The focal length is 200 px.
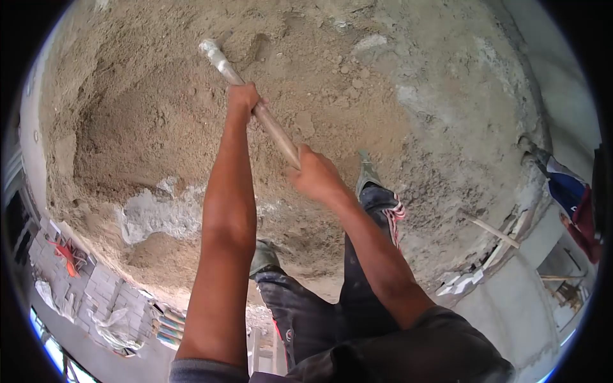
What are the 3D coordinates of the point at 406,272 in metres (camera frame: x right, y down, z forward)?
(0.171, 0.134, 0.288)

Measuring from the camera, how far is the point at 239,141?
32.6cm

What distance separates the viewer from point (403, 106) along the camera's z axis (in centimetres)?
75.6

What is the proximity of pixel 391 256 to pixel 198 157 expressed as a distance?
0.816 meters

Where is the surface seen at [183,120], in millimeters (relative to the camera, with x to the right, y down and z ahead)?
(-506, -303, 646)

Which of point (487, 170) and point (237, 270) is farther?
point (487, 170)

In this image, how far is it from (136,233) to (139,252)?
42.0 centimetres

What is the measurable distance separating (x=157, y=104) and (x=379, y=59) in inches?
36.72

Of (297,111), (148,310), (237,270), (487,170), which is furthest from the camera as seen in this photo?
(148,310)

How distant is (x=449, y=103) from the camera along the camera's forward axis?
0.673 meters

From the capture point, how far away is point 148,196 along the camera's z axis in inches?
28.77

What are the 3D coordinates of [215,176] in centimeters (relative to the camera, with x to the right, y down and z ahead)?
(-14.1, -2.9, 27.9)

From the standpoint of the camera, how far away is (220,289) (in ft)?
0.622

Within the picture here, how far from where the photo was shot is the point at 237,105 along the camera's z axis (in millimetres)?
330

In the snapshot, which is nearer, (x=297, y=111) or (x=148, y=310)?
(x=297, y=111)

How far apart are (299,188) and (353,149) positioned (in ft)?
1.272

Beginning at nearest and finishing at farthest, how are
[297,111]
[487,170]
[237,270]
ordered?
[237,270]
[297,111]
[487,170]

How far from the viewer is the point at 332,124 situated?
0.610m

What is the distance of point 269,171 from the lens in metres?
0.634

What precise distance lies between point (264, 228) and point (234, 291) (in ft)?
1.990

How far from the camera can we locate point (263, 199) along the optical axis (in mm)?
763

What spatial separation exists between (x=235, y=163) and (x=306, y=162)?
12.3cm

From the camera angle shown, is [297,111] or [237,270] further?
[297,111]
